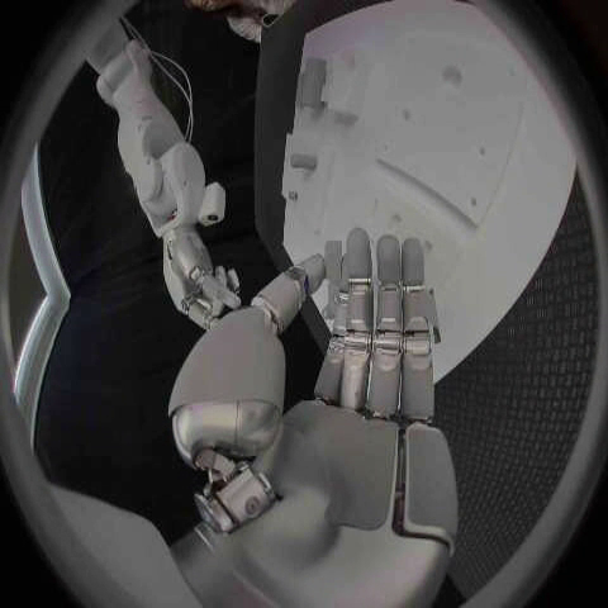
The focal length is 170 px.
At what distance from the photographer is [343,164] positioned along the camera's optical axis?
0.620 ft

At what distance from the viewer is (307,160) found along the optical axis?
0.685 ft

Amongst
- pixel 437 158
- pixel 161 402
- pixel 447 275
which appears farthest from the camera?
pixel 161 402

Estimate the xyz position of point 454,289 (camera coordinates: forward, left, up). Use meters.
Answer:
(0.114, -0.122, 0.010)

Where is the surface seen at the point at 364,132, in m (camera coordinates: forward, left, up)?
(0.149, -0.062, 0.150)

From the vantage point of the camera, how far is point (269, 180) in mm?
437

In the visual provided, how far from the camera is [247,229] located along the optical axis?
1.085 m

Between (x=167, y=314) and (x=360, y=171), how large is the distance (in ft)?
3.188

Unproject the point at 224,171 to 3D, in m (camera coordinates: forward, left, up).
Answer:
(0.941, 0.547, 0.699)

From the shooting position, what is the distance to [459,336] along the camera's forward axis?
4.56 inches

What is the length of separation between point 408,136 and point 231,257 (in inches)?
44.18

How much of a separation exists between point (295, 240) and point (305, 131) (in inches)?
6.91

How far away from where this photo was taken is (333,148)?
0.645ft

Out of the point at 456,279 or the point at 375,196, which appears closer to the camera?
the point at 456,279

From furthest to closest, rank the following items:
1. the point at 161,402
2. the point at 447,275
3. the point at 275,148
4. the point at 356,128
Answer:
1. the point at 161,402
2. the point at 275,148
3. the point at 356,128
4. the point at 447,275

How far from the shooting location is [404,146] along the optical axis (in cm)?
11.4

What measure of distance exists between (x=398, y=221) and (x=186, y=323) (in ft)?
2.925

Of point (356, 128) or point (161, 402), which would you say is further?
point (161, 402)

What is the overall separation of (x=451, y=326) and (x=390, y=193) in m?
0.114

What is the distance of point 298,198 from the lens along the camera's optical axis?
0.952 feet

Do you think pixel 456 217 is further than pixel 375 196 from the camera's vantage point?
No

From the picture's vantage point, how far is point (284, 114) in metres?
0.283

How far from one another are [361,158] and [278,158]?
273mm
